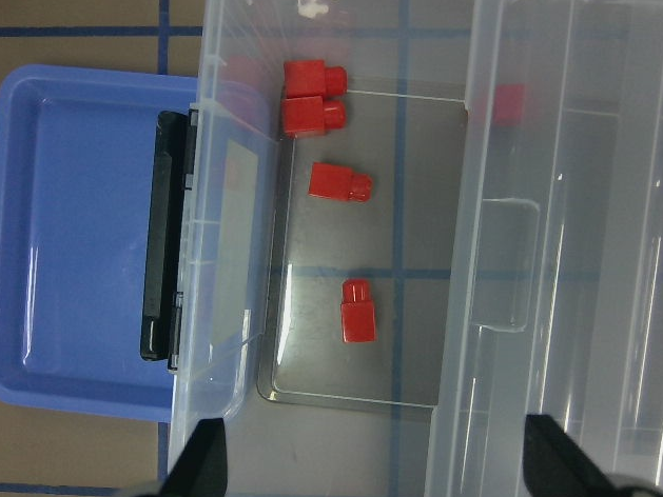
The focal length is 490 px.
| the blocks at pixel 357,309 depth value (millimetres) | 453 |
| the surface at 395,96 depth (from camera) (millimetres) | 479 |
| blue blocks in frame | nope |
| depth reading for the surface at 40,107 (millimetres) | 490 |
